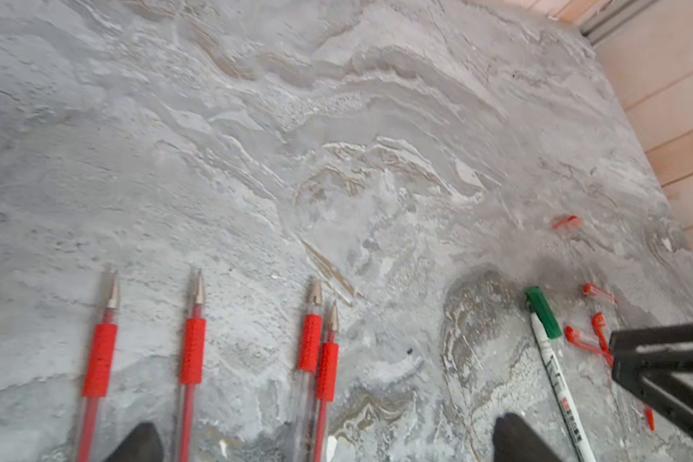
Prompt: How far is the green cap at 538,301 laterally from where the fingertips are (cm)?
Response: Right 17.3 cm

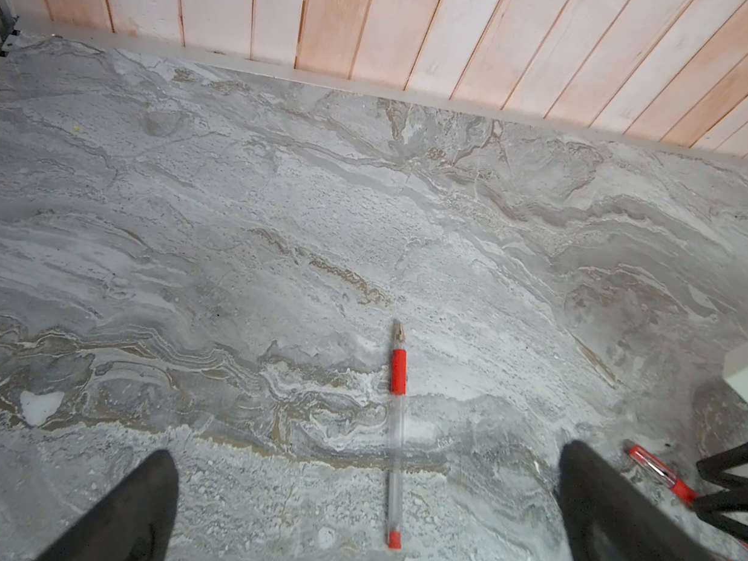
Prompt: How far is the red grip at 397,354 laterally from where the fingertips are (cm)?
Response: Right 2.1 cm

